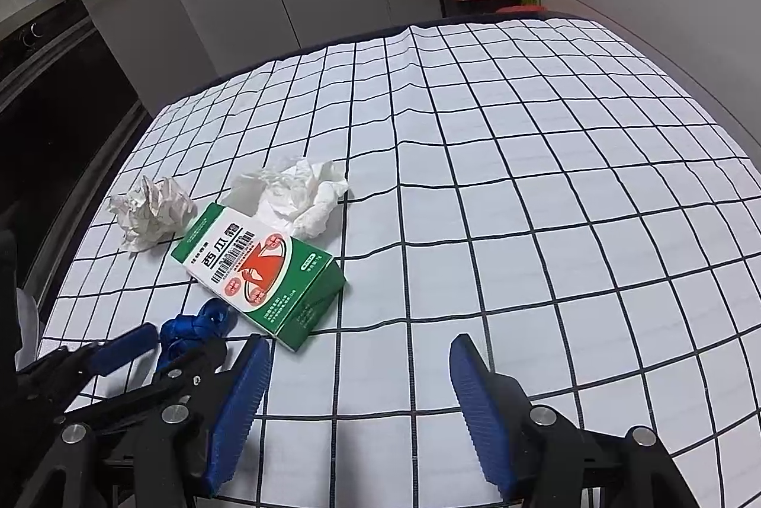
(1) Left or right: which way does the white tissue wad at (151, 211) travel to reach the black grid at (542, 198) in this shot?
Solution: right
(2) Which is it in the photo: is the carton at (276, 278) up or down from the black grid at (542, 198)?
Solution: down
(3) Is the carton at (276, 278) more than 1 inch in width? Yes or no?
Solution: yes
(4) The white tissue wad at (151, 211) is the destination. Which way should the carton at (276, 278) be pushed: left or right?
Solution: left
